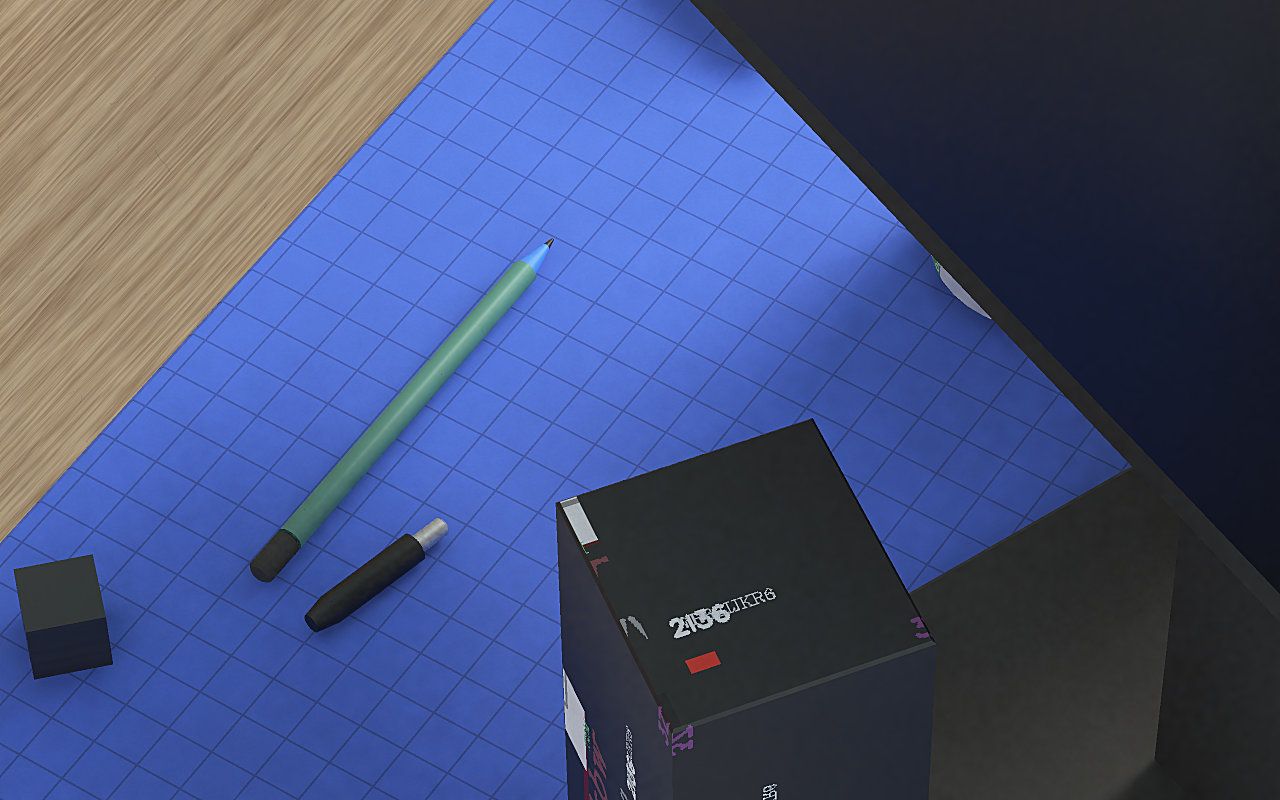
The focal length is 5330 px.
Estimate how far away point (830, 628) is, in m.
1.22
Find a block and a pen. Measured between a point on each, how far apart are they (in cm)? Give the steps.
Block: at (63, 616), depth ≈ 143.1 cm
Pen: at (397, 416), depth ≈ 149.1 cm
Offset across the image ≈ 10.2 cm
Depth offset = 149.1 - 143.1 = 6.0 cm
Distance = √(offset across the image² + depth offset²) = √(10.2² + 6.0²) = 11.8 cm
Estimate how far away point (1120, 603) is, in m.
1.44
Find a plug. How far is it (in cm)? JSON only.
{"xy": [374, 576], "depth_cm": 145.5}
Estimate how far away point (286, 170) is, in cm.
225.0
